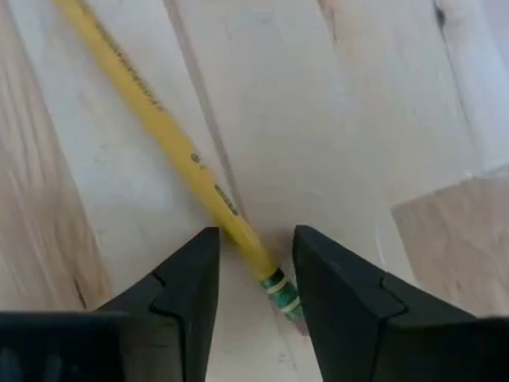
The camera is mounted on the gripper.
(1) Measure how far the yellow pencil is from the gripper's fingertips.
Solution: Distance from the claw tips to the yellow pencil is estimated at 4.5 cm.
